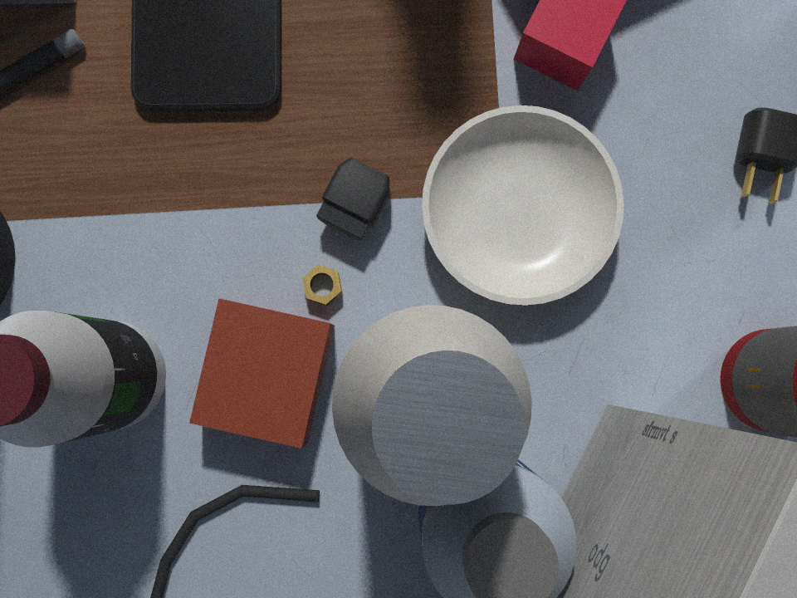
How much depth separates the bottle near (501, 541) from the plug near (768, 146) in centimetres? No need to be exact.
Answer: 11
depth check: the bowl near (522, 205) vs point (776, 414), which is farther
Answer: bowl near (522, 205)
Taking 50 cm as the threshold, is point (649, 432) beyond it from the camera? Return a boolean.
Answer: False
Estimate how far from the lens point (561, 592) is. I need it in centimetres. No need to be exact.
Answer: 33
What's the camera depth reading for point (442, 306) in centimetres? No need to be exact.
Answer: 27
